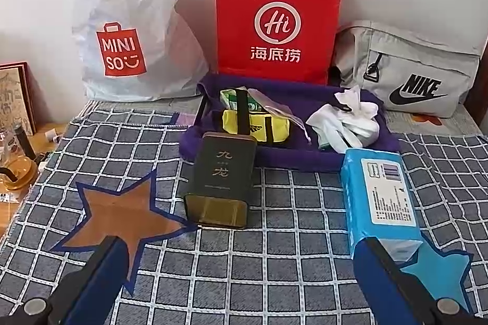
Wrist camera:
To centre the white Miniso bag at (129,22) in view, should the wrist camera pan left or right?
Left.
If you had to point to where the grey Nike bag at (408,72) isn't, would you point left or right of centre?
Left.
